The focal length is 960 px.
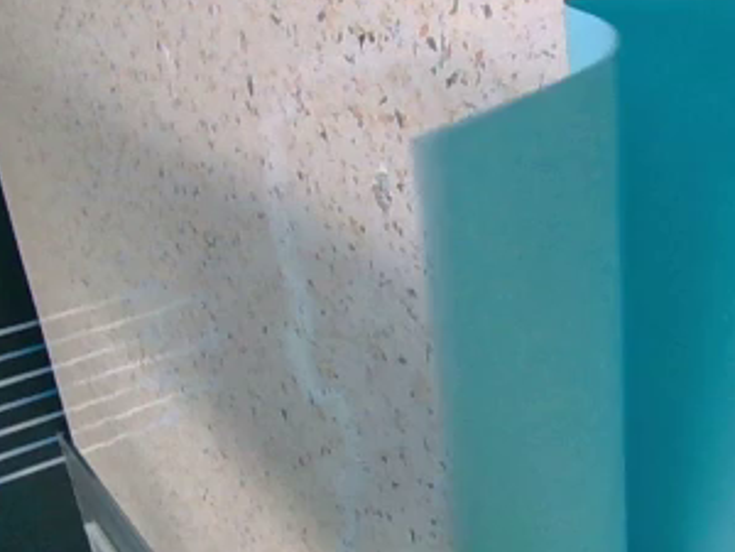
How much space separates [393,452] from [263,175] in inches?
3.27

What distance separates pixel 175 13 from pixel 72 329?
1.049 feet

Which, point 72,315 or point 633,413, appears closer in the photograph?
point 633,413

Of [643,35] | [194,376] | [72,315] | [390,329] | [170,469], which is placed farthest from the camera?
[72,315]

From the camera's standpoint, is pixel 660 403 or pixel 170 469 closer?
pixel 660 403

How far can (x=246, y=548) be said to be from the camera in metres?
0.398

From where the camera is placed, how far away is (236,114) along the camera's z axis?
274 mm

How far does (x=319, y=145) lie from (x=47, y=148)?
0.288 meters

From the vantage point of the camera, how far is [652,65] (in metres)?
0.130

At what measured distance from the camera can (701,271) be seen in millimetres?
129

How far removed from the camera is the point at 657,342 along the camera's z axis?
0.140 meters

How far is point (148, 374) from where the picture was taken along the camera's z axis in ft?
1.476

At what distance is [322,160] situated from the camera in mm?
237

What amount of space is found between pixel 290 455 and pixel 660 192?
0.684 ft

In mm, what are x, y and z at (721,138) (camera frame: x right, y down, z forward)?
(46, -18, 121)

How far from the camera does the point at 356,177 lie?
22.4 cm

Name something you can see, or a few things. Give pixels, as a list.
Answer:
- paper (530, 489)

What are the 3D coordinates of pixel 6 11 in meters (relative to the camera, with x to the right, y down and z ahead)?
(-0.164, -0.120, 0.474)
